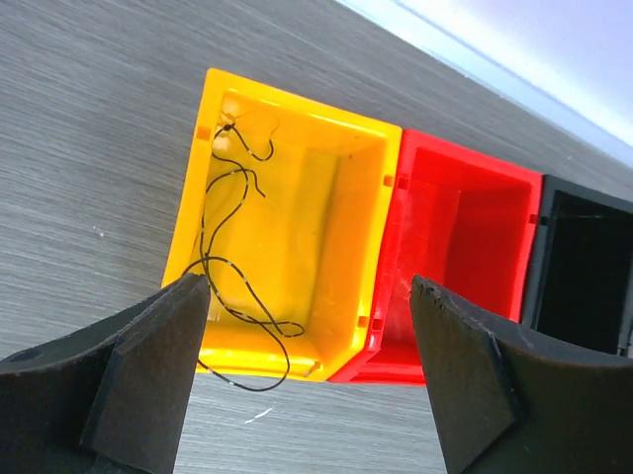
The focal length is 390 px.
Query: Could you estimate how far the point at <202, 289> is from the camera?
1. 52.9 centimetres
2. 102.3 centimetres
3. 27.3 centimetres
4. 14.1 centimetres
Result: 4
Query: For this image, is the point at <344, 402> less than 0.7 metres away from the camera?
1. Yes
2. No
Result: 1
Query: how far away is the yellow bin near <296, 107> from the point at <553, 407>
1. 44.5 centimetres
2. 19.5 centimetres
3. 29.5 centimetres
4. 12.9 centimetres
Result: 2
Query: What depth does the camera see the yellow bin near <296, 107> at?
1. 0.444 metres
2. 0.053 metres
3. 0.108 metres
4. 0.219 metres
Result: 4
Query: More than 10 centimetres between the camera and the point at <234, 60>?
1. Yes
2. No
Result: 1
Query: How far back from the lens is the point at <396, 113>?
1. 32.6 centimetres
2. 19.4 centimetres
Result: 1
